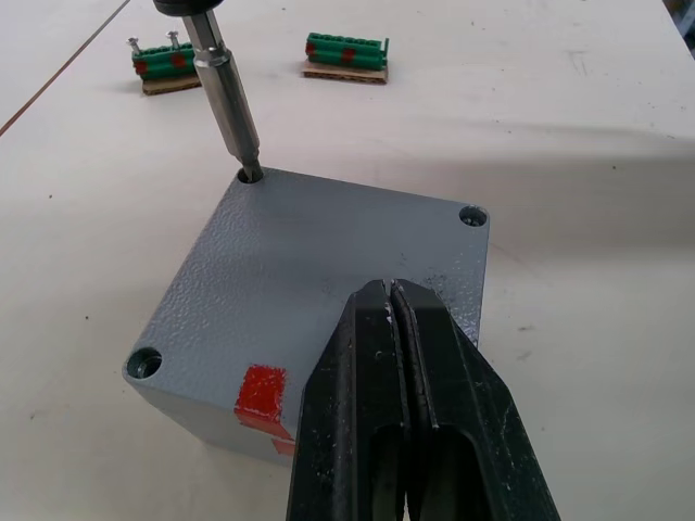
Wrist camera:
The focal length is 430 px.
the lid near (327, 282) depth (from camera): 11.1 centimeters
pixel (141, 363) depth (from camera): 9.9 centimeters
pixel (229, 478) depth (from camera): 13.1 centimeters
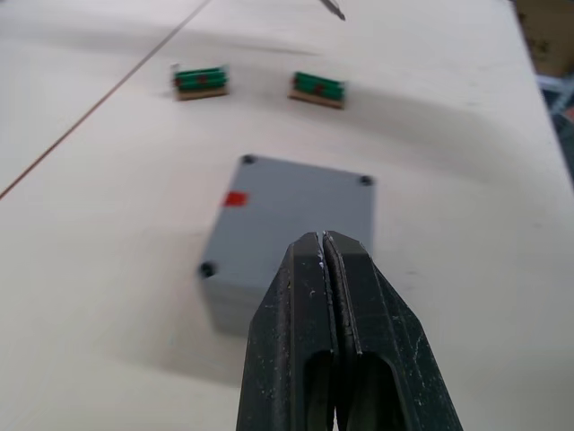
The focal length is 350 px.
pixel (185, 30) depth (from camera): 38.2 centimeters
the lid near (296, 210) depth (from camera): 16.6 centimeters
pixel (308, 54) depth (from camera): 36.9 centimeters
